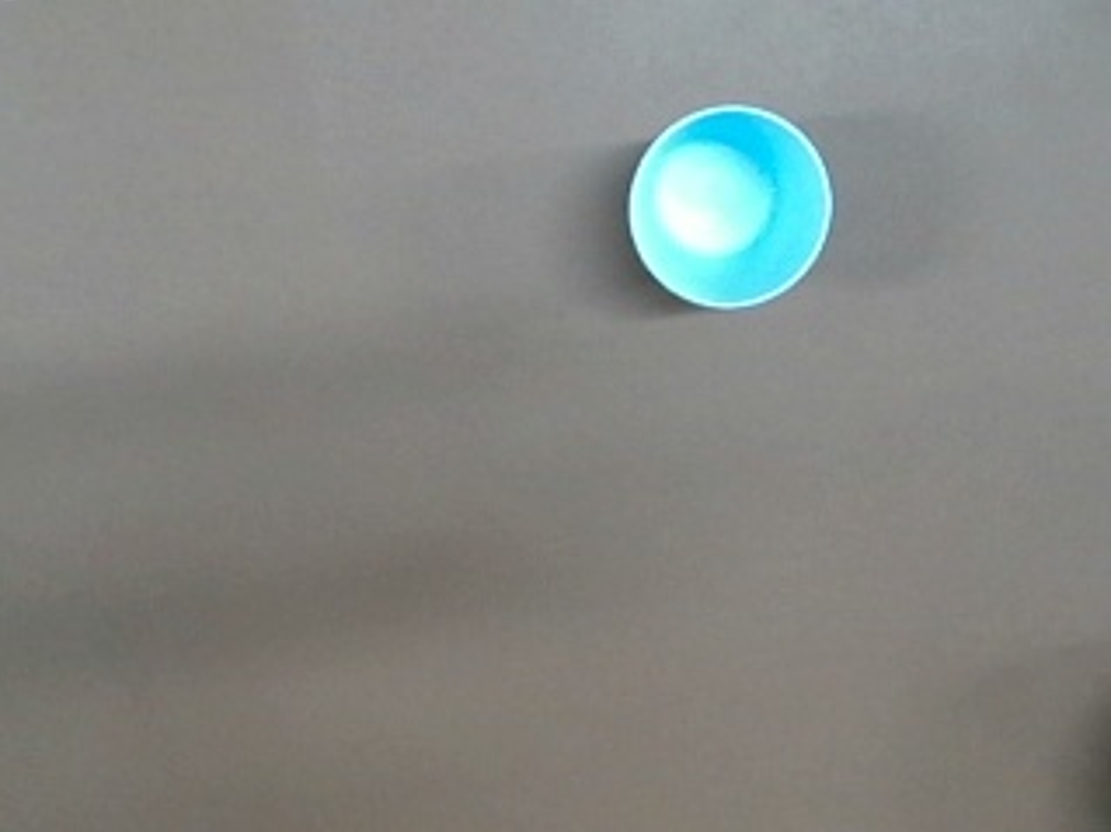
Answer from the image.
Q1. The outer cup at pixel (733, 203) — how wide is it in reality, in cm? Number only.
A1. 8.1

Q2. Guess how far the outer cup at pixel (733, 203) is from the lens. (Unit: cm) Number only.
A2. 57.7

